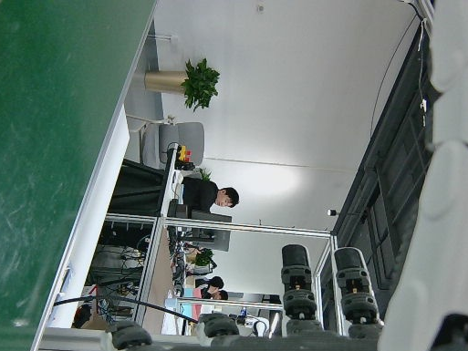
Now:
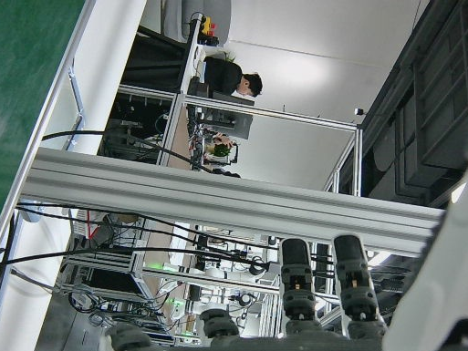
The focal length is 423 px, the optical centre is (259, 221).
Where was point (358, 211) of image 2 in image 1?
out of view
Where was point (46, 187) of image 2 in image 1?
out of view
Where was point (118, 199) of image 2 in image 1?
out of view
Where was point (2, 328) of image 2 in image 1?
out of view
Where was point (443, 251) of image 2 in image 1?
on the gripper
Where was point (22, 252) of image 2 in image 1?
out of view
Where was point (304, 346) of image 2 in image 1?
on the gripper
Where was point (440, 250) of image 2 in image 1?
on the gripper
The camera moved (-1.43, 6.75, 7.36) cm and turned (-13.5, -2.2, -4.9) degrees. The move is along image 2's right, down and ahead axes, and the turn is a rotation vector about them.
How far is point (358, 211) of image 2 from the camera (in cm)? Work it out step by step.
Match in image 1: out of view, so can't triangulate
Depth ~ 51.7 cm
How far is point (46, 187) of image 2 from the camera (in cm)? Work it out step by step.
Match in image 1: out of view, so can't triangulate
Depth ~ 49.2 cm
